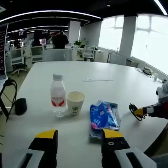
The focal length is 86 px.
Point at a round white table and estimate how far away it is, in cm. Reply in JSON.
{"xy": [109, 73], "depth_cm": 84.6}
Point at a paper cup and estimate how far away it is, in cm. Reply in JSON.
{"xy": [75, 102], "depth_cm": 30.1}
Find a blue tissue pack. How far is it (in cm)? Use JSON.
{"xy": [103, 116], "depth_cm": 31.2}
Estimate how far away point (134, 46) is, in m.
2.205
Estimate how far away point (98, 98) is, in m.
0.462
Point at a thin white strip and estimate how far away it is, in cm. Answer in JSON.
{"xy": [99, 79], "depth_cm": 67.7}
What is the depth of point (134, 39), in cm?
209.7
